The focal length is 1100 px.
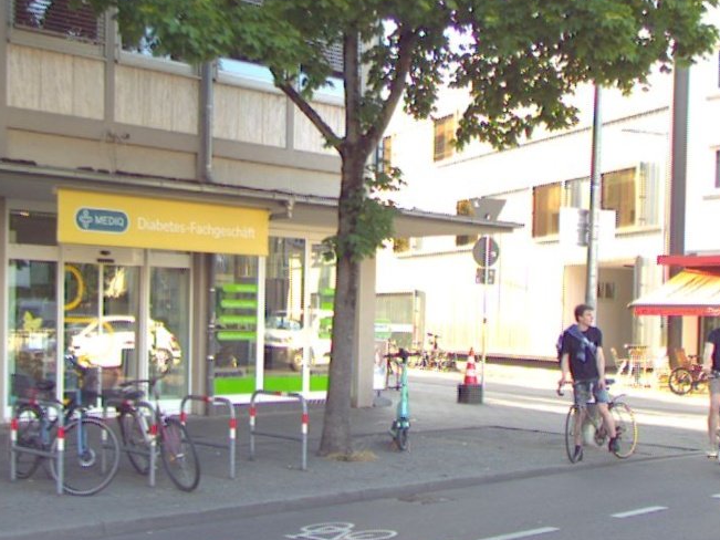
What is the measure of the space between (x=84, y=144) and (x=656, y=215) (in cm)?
2395

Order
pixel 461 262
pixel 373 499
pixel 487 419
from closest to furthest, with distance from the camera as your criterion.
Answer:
1. pixel 373 499
2. pixel 487 419
3. pixel 461 262

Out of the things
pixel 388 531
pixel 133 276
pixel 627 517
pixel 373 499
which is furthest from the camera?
pixel 133 276

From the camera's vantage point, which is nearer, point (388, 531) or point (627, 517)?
point (388, 531)

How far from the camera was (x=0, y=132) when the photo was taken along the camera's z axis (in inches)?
565

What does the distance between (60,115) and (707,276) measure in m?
22.3

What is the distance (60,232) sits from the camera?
1319 centimetres

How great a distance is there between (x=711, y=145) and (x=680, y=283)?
4514 mm

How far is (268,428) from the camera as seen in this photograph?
1490 centimetres

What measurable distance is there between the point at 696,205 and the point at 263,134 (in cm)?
1998

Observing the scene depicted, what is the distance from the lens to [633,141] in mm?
37258

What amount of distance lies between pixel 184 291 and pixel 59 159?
295 cm

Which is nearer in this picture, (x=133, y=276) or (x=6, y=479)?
(x=6, y=479)

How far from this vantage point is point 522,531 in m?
8.87

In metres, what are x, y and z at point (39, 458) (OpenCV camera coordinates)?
(-3.06, 1.72, 10.07)

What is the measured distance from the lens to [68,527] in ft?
26.6

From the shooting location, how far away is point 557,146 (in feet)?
133

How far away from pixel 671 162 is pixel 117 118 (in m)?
22.9

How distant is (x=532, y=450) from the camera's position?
45.9 feet

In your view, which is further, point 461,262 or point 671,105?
point 461,262

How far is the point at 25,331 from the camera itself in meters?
17.7

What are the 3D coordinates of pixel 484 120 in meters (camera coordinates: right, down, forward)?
(1.60, -1.90, 15.19)

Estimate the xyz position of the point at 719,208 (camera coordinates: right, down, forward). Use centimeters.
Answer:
(1024, -164, 3381)
